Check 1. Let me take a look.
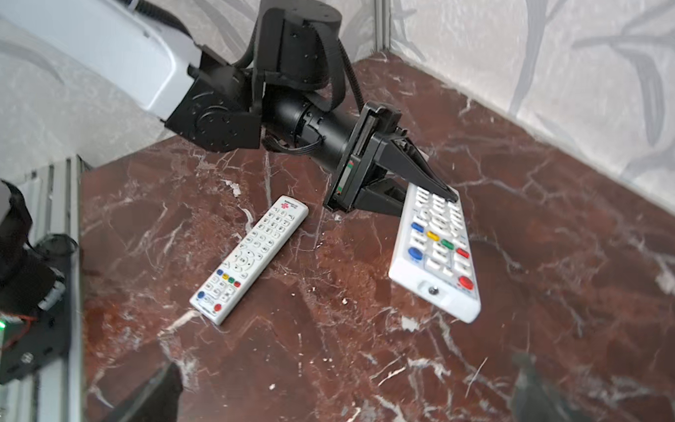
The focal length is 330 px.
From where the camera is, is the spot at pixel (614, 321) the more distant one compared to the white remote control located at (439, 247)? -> Yes.
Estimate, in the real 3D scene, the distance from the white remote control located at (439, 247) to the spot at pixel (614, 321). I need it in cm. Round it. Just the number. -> 29
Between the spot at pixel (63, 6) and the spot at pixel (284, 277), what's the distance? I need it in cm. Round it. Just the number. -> 32
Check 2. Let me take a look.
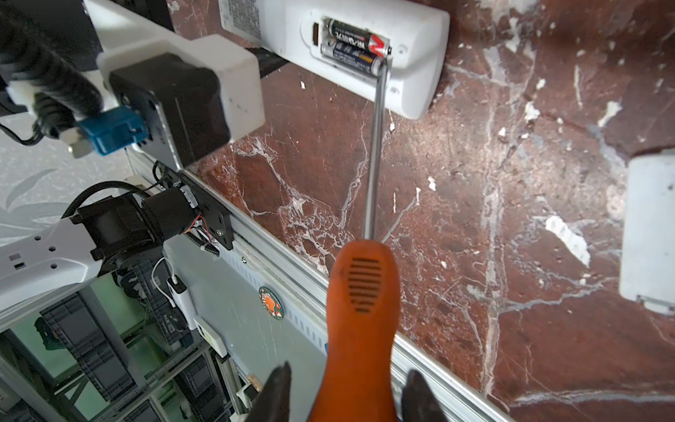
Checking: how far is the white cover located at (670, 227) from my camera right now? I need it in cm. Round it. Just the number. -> 13
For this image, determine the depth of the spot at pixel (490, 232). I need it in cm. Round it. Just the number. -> 19
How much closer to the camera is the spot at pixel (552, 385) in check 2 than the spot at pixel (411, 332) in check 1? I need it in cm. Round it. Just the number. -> 17
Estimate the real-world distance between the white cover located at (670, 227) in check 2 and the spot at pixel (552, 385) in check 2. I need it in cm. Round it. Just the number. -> 12
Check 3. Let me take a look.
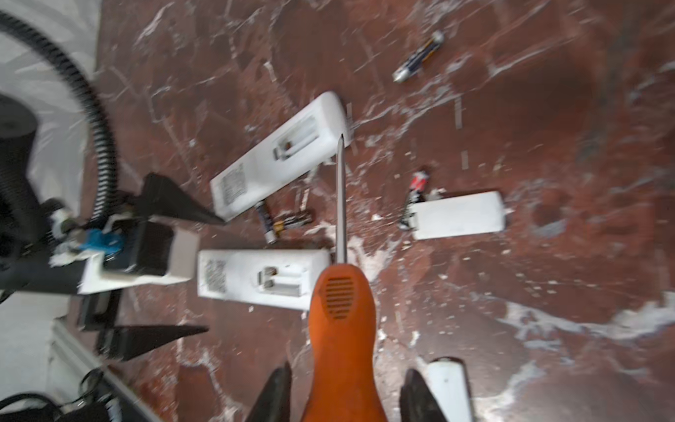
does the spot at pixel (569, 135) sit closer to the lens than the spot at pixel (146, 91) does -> Yes.
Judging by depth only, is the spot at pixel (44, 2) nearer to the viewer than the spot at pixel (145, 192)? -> No.
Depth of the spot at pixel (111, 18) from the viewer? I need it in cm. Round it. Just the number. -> 60
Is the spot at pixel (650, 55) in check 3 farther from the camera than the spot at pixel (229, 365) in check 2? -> No.
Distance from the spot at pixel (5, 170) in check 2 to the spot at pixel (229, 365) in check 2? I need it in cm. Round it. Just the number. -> 59
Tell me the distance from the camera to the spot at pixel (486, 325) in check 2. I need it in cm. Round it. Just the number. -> 22
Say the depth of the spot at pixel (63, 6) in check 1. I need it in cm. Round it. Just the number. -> 22
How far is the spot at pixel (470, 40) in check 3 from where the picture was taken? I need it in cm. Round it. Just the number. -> 24
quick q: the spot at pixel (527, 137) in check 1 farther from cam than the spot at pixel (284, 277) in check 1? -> Yes.
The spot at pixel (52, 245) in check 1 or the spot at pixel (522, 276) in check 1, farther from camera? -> spot at pixel (52, 245) in check 1
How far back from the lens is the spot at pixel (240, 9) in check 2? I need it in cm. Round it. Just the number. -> 23
